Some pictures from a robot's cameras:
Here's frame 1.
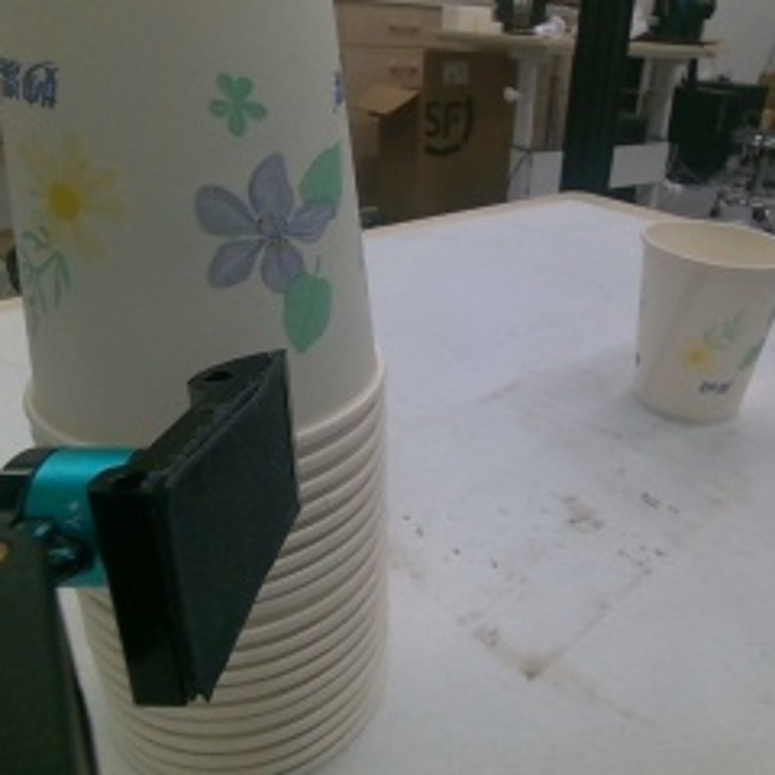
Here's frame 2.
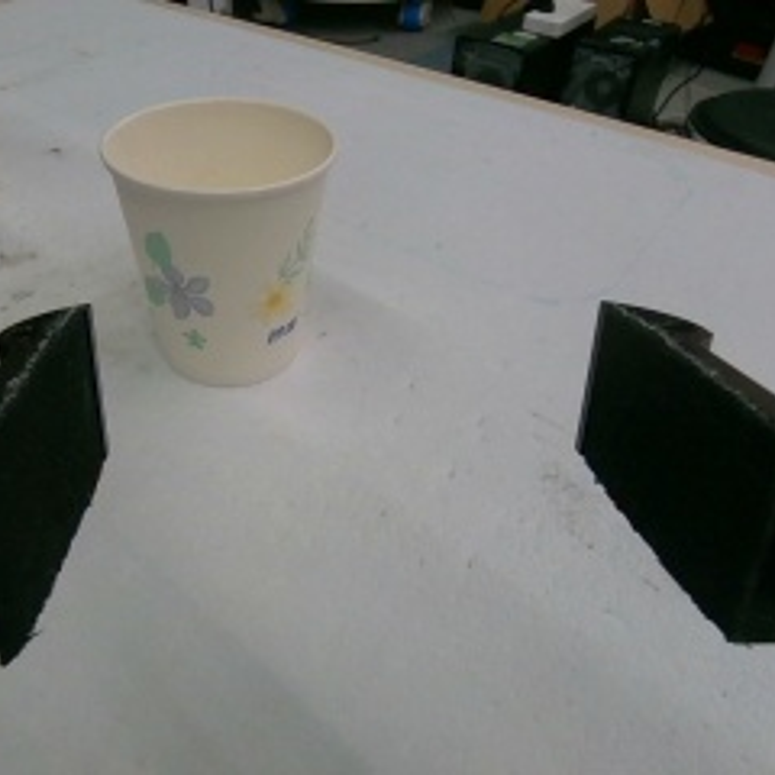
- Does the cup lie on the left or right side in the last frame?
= left
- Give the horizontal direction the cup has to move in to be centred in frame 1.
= left
